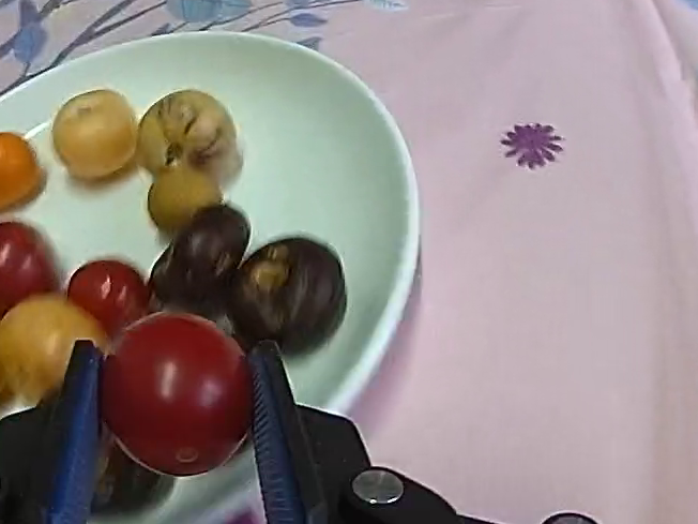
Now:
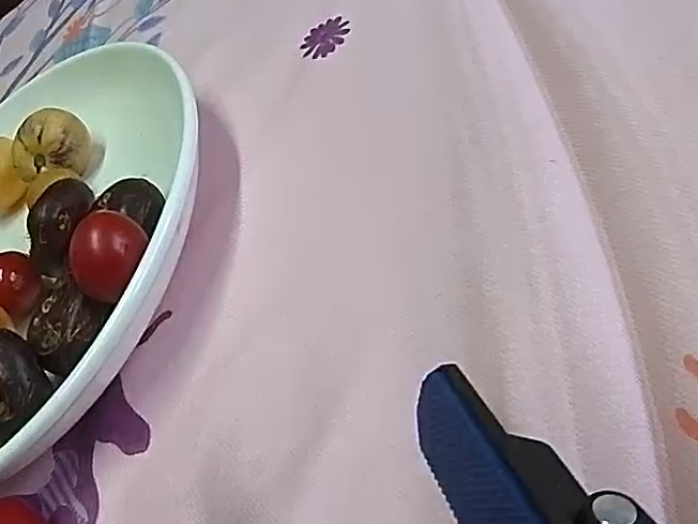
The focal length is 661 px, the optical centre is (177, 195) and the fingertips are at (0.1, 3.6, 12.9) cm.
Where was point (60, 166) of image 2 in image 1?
[198, 170]
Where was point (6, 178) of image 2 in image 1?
[112, 147]
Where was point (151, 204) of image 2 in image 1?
[333, 284]
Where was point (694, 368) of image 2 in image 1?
out of view
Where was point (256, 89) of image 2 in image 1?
[443, 169]
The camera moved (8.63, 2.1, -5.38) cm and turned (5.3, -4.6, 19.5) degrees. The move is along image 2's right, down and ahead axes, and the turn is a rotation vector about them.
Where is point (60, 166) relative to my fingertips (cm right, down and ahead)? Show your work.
Same point in image 1: (198, 170)
Lens distortion: small
With the camera's turn undone = (198, 170) rotated by (-5.3, 4.6, -19.5) degrees = (251, 215)
Disparity in x = 251 - 60 = 191 px
Pixels from centre = 251 - 177 = 74 px
Depth = (focal length × move right - pixels from centre × move ahead) / disparity = (661 × 8.63 - 74 × (-5.38)) / 191 = (5704.43 - (-398.12)) / 191 = 6102.55 / 191 = 32.0 cm
Right of the camera = (x - centre x) × depth / focal length = (60 - 177) × 32.0 / 661 = -5.7 cm
Down from the camera = (y - centre y) × depth / focal length = (166 - 195) × 32.0 / 661 = -1.4 cm
From the fingertips = (right, down, depth) - fingertips = (-5.7, -1.4, 32.0) - (0.1, 3.6, 12.9) = (-5.8, -5.0, 19.1) cm
Between the fingers? no
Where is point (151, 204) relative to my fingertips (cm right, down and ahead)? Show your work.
Same point in image 1: (333, 284)
Lens distortion: small
With the camera's turn undone = (333, 284) rotated by (-5.3, 4.6, -19.5) degrees = (424, 280)
Disparity in x = 424 - 151 = 273 px
Pixels from centre = 424 - 177 = 247 px
Depth = (focal length × move right - pixels from centre × move ahead) / disparity = (661 × 8.63 - 247 × (-5.38)) / 273 = (5704.43 - (-1328.86)) / 273 = 7033.29 / 273 = 25.8 cm
Right of the camera = (x - centre x) × depth / focal length = (151 - 177) × 25.8 / 661 = -1.0 cm
Down from the camera = (y - centre y) × depth / focal length = (204 - 195) × 25.8 / 661 = 0.4 cm
From the fingertips = (right, down, depth) - fingertips = (-1.0, 0.4, 25.8) - (0.1, 3.6, 12.9) = (-1.1, -3.2, 12.9) cm
Between the fingers? no
